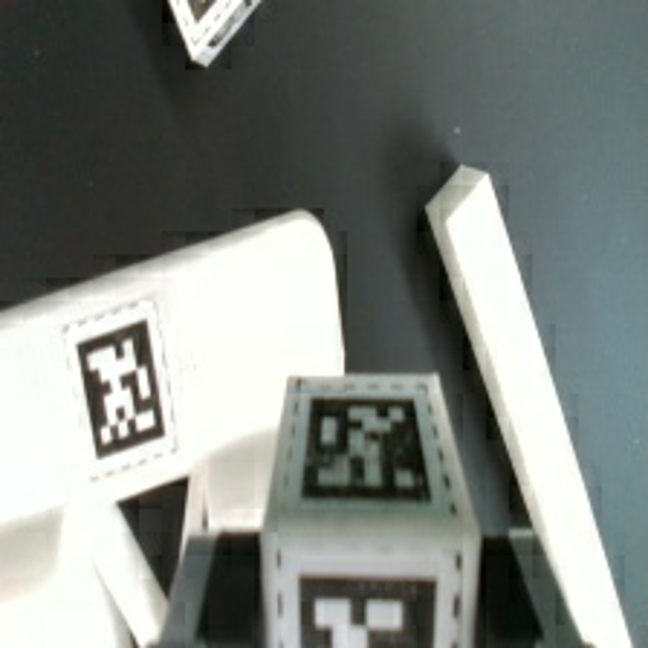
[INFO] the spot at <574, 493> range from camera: 21 cm
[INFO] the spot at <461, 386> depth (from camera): 23 cm
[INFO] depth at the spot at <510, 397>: 20 cm
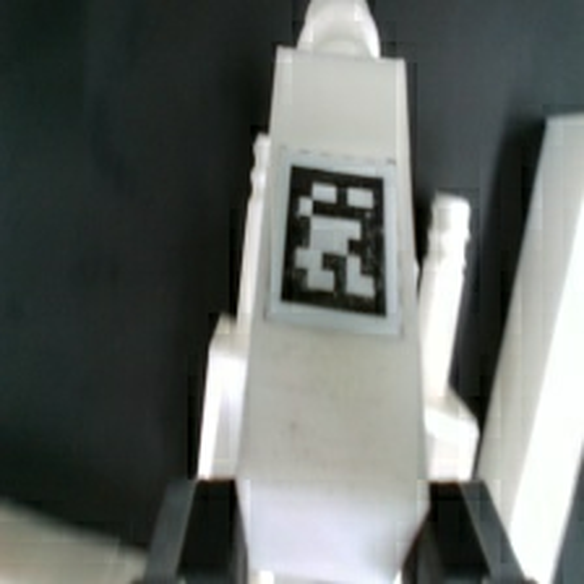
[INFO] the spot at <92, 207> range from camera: 17 cm
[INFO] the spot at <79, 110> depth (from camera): 16 cm
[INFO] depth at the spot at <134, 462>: 18 cm
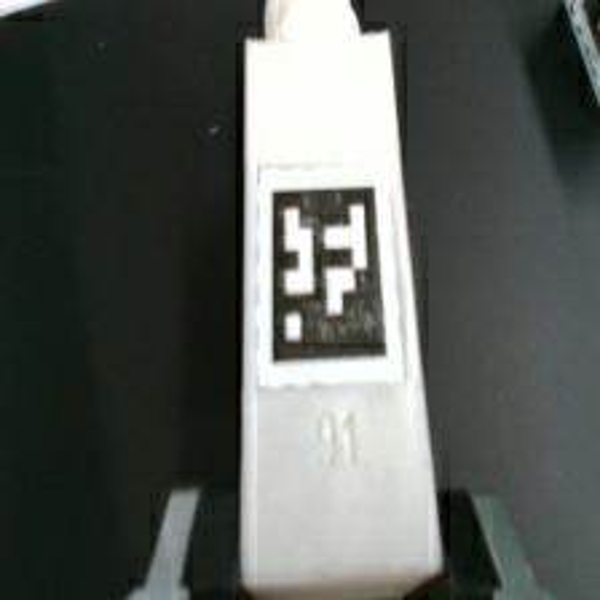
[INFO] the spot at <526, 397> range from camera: 10 cm
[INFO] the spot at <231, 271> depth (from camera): 11 cm
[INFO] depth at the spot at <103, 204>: 12 cm
